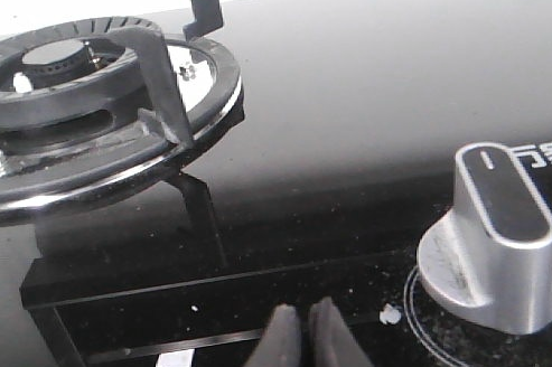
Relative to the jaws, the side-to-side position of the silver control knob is 1.8 in to the right.
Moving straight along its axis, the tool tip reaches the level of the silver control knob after 0.7 in.
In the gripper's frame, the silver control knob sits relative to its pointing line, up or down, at 0.6 in up.
